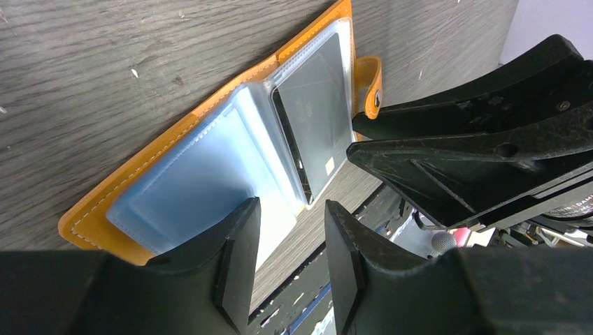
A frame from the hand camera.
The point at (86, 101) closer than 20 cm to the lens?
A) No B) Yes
B) Yes
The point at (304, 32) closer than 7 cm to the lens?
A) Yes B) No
B) No
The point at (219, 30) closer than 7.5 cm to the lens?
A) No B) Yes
A) No
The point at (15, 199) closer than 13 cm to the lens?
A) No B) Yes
B) Yes
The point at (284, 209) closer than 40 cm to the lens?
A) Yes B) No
A) Yes
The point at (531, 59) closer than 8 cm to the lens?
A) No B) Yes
A) No
